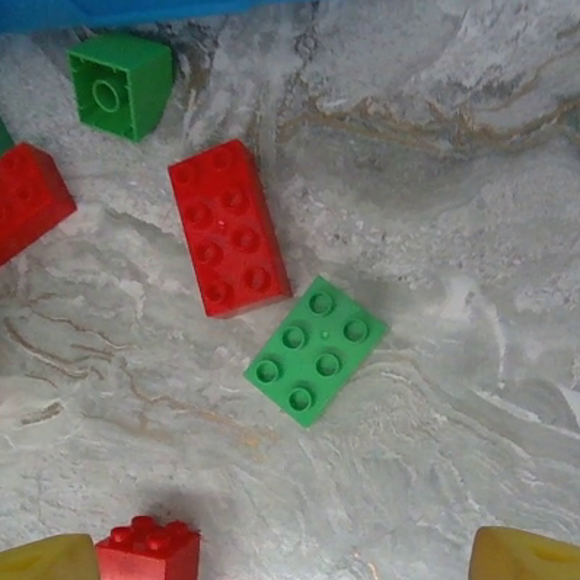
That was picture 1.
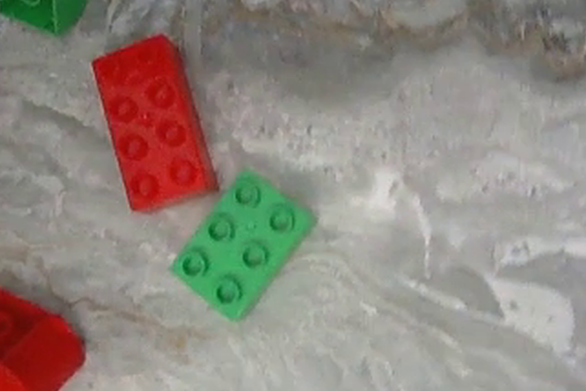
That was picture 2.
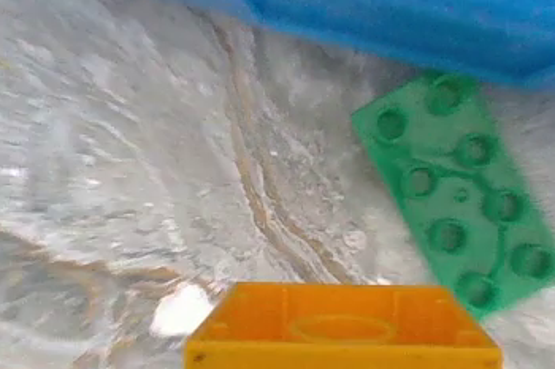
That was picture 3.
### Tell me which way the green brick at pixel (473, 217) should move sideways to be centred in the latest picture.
left

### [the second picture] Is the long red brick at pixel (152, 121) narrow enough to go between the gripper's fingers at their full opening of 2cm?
no

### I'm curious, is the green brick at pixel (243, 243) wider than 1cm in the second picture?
yes

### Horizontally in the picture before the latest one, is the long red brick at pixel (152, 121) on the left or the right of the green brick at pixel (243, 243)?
left

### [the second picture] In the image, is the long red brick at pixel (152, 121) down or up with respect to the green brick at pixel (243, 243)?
up

